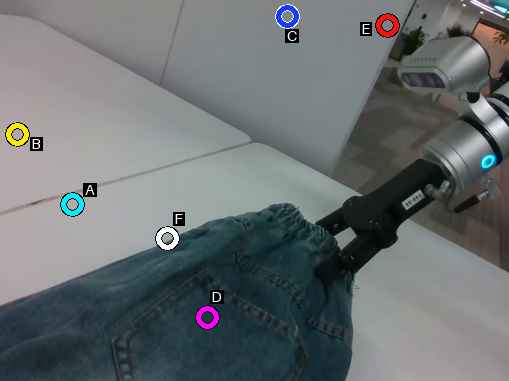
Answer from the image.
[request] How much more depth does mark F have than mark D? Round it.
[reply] around 10 cm
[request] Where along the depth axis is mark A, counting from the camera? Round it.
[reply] around 47 cm
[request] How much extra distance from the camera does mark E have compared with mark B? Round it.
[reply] around 20 cm
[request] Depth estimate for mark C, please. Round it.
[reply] around 81 cm
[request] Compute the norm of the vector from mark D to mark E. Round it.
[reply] around 58 cm
